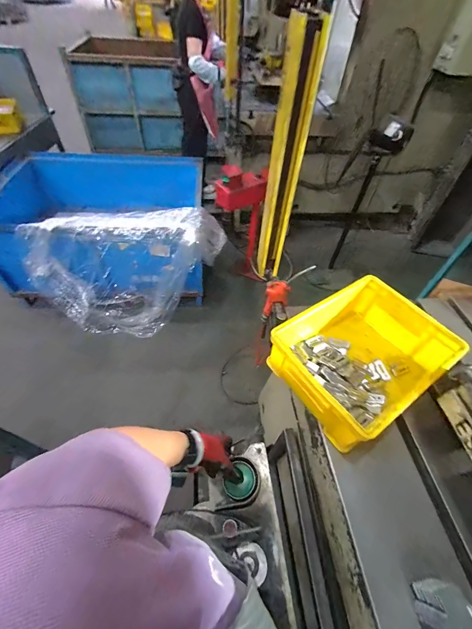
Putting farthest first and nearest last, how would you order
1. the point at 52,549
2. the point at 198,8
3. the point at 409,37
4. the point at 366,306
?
the point at 198,8 → the point at 409,37 → the point at 366,306 → the point at 52,549

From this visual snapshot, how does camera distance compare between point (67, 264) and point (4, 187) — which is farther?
point (4, 187)

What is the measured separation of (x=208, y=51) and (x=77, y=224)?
5.573 feet

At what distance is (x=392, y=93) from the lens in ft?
4.944

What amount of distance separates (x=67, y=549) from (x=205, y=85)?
9.090 feet

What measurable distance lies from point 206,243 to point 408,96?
183.2cm

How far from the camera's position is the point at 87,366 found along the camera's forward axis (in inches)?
73.38

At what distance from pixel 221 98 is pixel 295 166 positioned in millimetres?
2168

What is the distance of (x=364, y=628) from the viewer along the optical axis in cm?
44.2

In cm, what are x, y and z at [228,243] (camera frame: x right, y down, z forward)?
(-6.5, -65.3, 251.9)

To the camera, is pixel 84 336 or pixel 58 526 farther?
pixel 84 336

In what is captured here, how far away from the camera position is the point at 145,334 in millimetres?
1915

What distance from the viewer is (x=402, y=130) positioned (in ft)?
4.718

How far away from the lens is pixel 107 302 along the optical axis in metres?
1.807

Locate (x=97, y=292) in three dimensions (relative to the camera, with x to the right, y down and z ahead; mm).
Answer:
(-872, -142, 1725)

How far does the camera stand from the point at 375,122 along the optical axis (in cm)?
158.8

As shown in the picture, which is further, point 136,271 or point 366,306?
point 136,271

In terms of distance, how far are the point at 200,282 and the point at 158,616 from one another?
172.4 cm

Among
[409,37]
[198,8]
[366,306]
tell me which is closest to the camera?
[366,306]

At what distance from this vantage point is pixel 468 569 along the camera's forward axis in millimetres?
456

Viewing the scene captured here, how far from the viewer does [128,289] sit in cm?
181.9

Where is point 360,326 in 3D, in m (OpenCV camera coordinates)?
(0.344, 0.033, 0.755)

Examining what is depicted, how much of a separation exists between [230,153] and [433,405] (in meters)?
2.310
